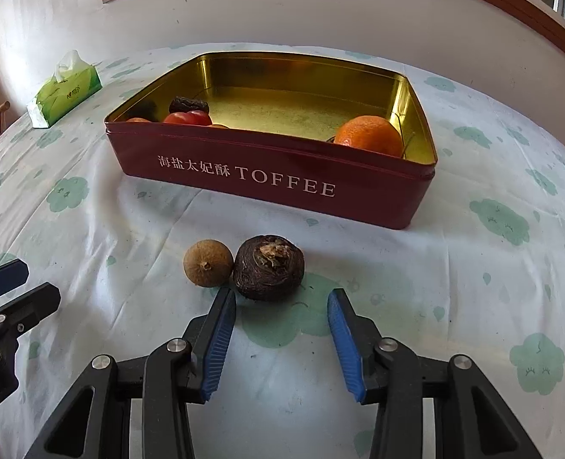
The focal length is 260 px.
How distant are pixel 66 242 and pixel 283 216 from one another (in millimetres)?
164

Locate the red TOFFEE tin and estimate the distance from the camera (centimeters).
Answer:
(282, 182), 15.4 centimeters

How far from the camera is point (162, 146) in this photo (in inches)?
6.14

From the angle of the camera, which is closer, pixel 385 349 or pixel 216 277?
pixel 385 349

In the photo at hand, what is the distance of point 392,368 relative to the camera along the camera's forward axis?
0.209 ft

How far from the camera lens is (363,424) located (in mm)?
90

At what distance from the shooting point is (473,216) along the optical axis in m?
0.166

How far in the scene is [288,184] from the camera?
0.154 metres

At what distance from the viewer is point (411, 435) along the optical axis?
0.040 meters

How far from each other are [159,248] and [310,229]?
9.2cm

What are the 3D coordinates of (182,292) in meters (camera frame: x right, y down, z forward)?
(-0.053, 0.034, 0.130)

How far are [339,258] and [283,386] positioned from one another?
0.075m

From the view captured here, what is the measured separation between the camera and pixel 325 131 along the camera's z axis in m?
0.226

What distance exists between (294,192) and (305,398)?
11.4 centimetres

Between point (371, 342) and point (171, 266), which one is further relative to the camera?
point (171, 266)

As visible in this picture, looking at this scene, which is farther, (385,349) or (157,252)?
(157,252)

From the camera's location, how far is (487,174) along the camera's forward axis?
0.659 ft

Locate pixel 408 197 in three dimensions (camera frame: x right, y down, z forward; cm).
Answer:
(7.2, -1.8, 13.7)

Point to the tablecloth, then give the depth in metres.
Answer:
(474, 280), 0.133 metres
